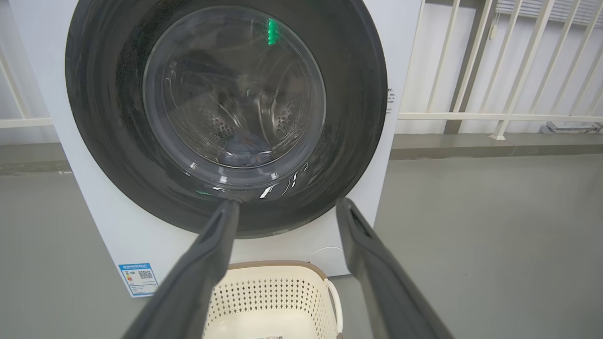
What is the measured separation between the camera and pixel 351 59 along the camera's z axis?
1.142ft

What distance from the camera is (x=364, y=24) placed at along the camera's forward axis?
1.058ft

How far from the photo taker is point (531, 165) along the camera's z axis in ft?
4.353

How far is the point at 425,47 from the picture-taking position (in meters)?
1.238

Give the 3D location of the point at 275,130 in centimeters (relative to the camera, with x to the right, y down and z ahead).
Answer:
(-4.8, -7.1, 44.5)

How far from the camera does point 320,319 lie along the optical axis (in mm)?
492

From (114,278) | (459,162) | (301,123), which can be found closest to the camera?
(301,123)

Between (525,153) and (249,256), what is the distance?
5.690 feet

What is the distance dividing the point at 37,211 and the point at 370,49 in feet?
4.000

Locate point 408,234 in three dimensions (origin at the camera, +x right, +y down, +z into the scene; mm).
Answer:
(349, 214, 802)

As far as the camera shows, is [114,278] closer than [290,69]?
No

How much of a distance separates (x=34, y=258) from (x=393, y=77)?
1.044m

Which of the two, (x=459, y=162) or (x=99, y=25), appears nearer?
(x=99, y=25)

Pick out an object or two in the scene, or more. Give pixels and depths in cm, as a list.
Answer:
- clothes [244,147]: 45.4 cm

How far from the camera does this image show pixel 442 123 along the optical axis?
1553mm

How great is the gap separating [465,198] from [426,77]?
0.688 metres

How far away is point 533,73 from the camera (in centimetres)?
137.4

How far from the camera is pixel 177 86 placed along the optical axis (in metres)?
0.382
